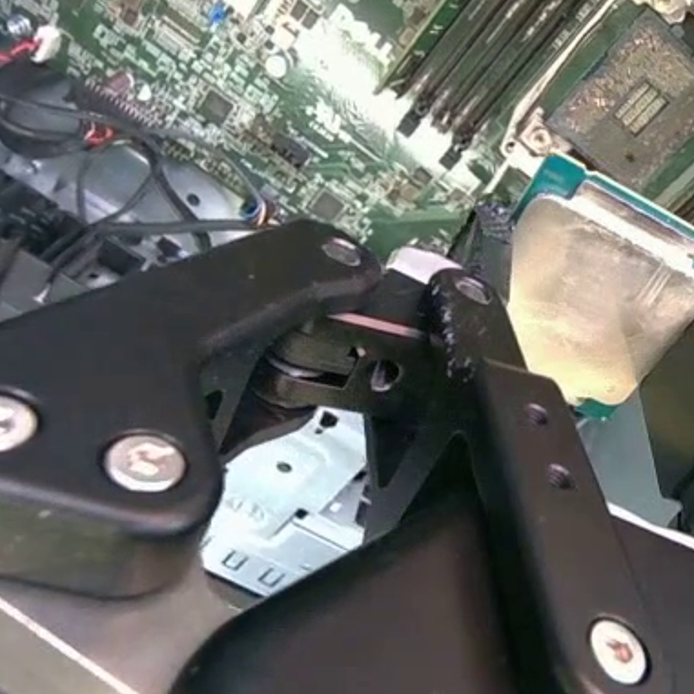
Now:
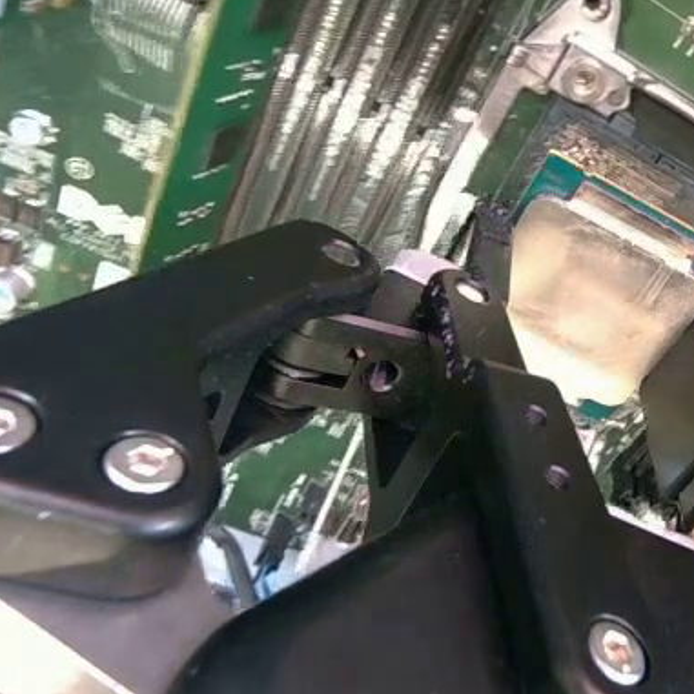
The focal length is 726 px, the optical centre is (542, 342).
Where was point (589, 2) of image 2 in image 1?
out of view
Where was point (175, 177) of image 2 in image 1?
[446, 2]
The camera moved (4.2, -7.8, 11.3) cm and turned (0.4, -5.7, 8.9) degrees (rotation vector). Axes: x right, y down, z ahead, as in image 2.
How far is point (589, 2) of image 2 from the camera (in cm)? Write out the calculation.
Same point in image 1: out of view, so can't triangulate
Depth by eye ≈ 14.1 cm
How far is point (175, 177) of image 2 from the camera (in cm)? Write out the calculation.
Same point in image 1: (446, 2)
Lens distortion: small
With the camera's turn undone = (446, 2) rotated by (-0.4, 5.7, -8.9) degrees = (469, 25)
Disparity in x = 469 − 175 = 294 px
Pixels from centre = 469 − 542 = -73 px
Depth = (focal length × move right − pixels from centre × move ahead) / disparity = (726 × 4.2 − (-73) × 11.3) / 294 = (3049.2 − (-824.9)) / 294 = 3874.1 / 294 = 13.2 cm
